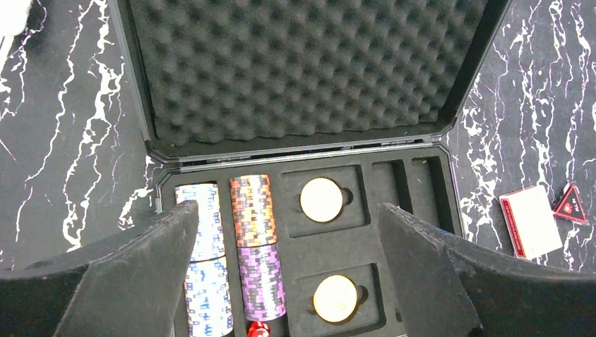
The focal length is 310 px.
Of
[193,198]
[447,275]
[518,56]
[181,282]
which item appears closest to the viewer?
[447,275]

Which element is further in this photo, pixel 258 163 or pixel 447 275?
pixel 258 163

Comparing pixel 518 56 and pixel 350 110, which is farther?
pixel 518 56

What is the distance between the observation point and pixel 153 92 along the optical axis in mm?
257

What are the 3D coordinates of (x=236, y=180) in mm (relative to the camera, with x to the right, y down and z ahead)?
(-59, 12, 288)

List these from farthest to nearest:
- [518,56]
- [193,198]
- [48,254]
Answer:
1. [518,56]
2. [48,254]
3. [193,198]

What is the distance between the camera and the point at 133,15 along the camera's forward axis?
8.67 inches

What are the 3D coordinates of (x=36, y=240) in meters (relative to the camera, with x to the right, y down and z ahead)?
(-0.260, 0.071, 0.293)

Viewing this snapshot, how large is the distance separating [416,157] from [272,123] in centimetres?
17.3

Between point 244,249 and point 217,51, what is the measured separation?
17.6 centimetres

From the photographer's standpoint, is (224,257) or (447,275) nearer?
(447,275)

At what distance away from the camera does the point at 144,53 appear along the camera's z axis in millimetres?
238

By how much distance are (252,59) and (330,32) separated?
7.4cm

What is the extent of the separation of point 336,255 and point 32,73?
370mm

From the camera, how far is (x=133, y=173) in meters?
0.323

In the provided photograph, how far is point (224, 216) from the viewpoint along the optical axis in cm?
28.9

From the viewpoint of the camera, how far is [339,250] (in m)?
0.314

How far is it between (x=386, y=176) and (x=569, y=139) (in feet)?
1.167

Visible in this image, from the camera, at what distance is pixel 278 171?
1.020ft

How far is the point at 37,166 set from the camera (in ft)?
0.989

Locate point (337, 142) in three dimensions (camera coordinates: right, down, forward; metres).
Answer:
(0.043, -0.027, 0.329)

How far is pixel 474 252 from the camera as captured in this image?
0.084 m

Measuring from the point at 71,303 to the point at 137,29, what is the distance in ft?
0.736
